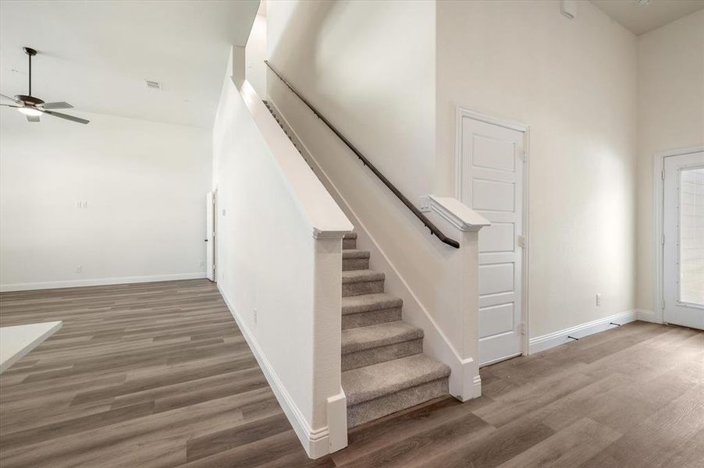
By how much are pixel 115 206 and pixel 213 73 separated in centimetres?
378

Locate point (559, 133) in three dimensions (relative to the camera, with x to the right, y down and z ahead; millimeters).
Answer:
(2186, -1058, 3219)

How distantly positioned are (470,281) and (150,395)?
2.48m

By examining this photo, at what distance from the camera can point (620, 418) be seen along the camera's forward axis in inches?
78.2

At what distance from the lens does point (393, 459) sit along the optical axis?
5.30 ft

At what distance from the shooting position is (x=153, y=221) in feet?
22.1

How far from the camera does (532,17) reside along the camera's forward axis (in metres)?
2.96

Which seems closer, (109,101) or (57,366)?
(57,366)

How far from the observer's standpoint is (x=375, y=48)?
299 cm

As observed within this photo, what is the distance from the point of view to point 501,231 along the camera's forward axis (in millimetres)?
2783

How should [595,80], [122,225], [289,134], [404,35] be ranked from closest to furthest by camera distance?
[404,35], [595,80], [289,134], [122,225]

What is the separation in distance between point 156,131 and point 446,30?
6.77 meters

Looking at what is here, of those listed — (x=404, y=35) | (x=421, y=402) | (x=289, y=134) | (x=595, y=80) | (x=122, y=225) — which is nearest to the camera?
(x=421, y=402)

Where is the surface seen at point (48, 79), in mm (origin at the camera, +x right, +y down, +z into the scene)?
(-4768, -2424, 4797)

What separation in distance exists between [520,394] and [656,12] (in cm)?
481

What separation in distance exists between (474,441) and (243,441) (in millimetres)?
1334

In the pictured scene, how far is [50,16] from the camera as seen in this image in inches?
133

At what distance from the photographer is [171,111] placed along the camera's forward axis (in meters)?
6.22

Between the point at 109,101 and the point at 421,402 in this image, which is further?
the point at 109,101

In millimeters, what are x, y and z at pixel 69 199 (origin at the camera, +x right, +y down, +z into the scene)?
(-5603, -690, 6059)

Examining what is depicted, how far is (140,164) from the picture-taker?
6.63 meters

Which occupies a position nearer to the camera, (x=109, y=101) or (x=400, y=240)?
(x=400, y=240)

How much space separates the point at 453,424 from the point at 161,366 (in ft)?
7.95
